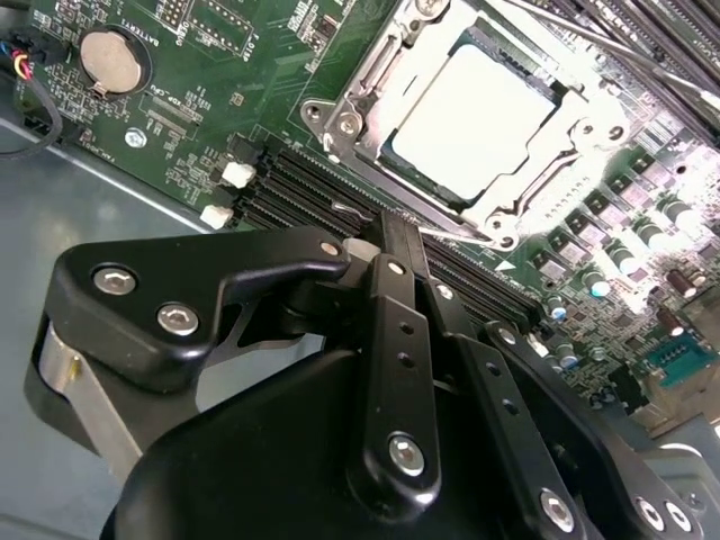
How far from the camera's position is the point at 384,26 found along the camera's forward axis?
142 millimetres

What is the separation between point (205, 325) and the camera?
7.4cm

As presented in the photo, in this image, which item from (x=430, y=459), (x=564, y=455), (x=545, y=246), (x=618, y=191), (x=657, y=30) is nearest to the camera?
(x=430, y=459)

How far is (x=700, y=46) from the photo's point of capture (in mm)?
141

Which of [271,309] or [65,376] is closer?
[65,376]

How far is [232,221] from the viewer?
17.2cm

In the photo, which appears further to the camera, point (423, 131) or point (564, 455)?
point (423, 131)

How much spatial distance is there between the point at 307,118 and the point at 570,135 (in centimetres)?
9.4

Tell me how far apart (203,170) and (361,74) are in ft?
0.240

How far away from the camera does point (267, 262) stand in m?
0.096

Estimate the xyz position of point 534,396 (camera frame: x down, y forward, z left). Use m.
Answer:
(0.030, 0.102, -0.040)

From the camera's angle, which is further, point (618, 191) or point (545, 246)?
point (545, 246)

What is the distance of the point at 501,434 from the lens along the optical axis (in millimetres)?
74

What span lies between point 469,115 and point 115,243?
11.8 cm

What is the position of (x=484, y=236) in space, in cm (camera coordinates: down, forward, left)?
(-1.3, 18.5, -5.2)

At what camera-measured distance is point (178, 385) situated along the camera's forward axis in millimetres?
71

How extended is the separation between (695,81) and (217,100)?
0.537ft

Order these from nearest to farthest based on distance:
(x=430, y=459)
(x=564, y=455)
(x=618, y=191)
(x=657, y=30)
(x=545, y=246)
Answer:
(x=430, y=459)
(x=564, y=455)
(x=657, y=30)
(x=618, y=191)
(x=545, y=246)

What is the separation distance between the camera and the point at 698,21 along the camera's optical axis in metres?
0.138

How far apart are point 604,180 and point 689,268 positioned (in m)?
0.062

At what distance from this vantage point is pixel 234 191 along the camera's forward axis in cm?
16.4

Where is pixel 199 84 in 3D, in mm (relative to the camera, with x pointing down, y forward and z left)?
(-65, 158, 56)

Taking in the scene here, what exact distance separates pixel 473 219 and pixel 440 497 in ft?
0.410
